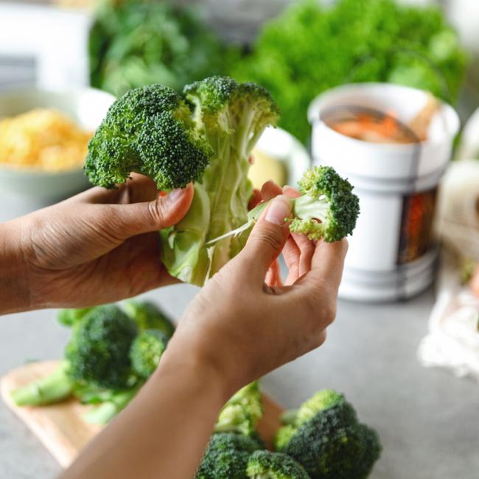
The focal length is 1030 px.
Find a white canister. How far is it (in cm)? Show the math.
Pixel: (386, 189)
Opposite edges: (379, 83), (395, 298)
Apparent size = √((395 − 379)² + (298 − 83)²) = 216 px
True size ≈ 21.4 cm
Distance from the camera = focal length × true size / apparent size = 1030 × 21.4 / 216 = 102.0 cm
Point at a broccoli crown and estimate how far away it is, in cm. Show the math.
Pixel: (148, 141)
Opposite edges: (89, 148), (204, 138)
Apparent size = √((204 − 89)² + (148 − 138)²) = 115 px
True size ≈ 8.0 cm
Distance from the camera = focal length × true size / apparent size = 1030 × 8.0 / 115 = 71.7 cm
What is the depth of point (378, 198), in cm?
99.3
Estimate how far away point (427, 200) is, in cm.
102.3
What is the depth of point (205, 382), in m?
0.61
